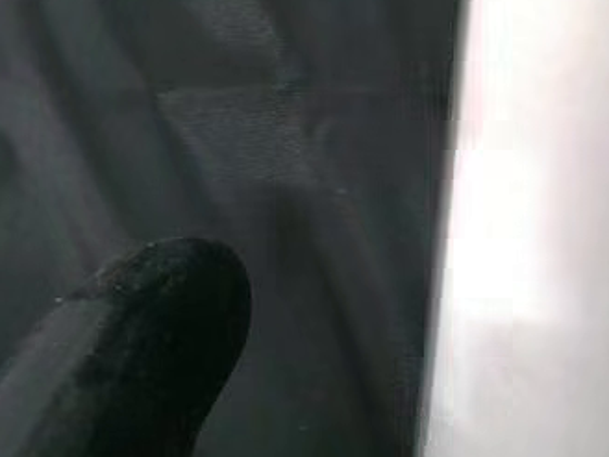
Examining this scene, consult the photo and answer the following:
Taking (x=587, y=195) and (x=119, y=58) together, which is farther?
(x=119, y=58)

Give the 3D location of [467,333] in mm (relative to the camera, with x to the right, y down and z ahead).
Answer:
(18, 11, 80)

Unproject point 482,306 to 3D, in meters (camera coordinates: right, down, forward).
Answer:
(0.019, 0.008, 0.079)

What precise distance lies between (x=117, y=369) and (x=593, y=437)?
4.5 centimetres

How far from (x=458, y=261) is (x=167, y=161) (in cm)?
7.9

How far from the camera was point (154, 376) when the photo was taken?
0.244 ft

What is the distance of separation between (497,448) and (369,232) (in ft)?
0.156

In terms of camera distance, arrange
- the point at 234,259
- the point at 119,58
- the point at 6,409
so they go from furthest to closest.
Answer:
the point at 119,58 > the point at 234,259 > the point at 6,409

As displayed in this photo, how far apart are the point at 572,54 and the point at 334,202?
0.054m

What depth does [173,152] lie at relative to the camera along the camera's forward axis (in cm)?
14.7

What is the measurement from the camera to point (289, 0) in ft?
0.430

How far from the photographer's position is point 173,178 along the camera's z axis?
146mm

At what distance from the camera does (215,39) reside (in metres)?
0.142

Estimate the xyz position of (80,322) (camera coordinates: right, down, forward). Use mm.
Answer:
(-20, 9, 72)

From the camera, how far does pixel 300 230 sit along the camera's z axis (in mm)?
126

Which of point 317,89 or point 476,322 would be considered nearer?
point 476,322

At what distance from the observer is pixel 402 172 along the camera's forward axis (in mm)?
114

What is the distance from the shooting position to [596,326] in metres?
0.072

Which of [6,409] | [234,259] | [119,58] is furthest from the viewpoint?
[119,58]

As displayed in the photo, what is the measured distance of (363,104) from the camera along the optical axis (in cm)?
12.0

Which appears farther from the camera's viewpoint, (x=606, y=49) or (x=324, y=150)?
(x=324, y=150)

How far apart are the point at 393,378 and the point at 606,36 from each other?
0.195ft

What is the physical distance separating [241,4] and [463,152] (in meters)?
0.069
